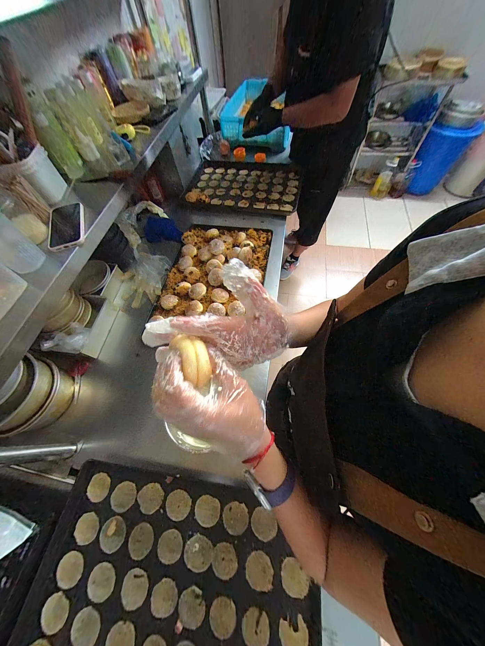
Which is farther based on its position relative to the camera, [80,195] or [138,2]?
[138,2]

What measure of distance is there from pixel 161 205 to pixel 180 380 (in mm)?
1149

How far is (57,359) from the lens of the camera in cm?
64.8

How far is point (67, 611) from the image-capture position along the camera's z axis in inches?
17.02

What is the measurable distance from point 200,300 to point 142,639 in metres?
0.802

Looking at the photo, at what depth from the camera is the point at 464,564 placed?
0.380ft

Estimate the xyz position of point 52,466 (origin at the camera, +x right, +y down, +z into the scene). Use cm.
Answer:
(-54.7, 41.4, 59.0)

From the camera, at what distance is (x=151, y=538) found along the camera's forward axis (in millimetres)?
473

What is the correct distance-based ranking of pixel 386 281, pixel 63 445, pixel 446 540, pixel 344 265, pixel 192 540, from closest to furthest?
1. pixel 446 540
2. pixel 386 281
3. pixel 192 540
4. pixel 63 445
5. pixel 344 265

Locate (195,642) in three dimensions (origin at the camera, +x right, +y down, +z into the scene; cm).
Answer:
(-9.4, 63.8, 40.8)

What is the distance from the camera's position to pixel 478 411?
0.451 ft

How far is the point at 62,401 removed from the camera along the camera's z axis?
65.2 centimetres

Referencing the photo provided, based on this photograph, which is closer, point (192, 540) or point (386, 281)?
point (386, 281)

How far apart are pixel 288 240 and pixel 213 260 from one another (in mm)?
1461

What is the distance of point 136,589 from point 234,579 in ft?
0.709

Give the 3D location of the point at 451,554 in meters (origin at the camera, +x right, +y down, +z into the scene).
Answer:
(0.124, 0.137, 0.121)

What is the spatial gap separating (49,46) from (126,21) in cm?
66.4

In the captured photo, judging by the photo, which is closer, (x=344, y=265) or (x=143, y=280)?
(x=143, y=280)

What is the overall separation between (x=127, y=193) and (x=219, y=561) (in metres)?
1.342

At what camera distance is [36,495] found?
0.520 meters

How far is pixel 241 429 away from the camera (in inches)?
8.43

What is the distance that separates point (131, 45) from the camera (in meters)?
0.906

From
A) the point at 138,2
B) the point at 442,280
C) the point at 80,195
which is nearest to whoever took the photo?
the point at 442,280
